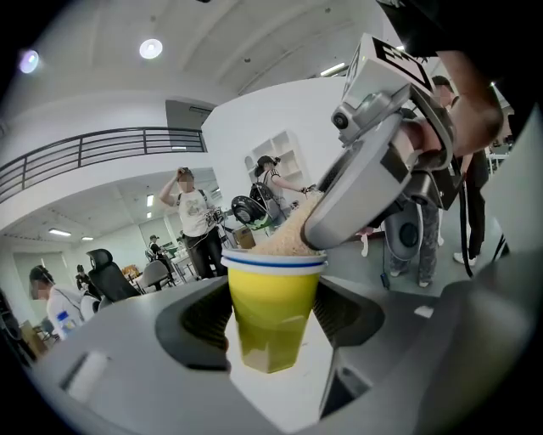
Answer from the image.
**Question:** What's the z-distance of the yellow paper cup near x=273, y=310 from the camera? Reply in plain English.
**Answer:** Around 0.06 m.

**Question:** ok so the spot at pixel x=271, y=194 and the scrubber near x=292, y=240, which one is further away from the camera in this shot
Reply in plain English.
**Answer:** The spot at pixel x=271, y=194 is deeper.

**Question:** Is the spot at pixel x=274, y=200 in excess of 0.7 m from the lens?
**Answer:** Yes

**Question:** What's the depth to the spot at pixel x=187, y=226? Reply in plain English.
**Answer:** The spot at pixel x=187, y=226 sits about 1.24 m away.

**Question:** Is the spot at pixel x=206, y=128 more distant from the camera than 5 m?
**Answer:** No

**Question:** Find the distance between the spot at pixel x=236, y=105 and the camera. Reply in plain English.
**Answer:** 2.26 m.

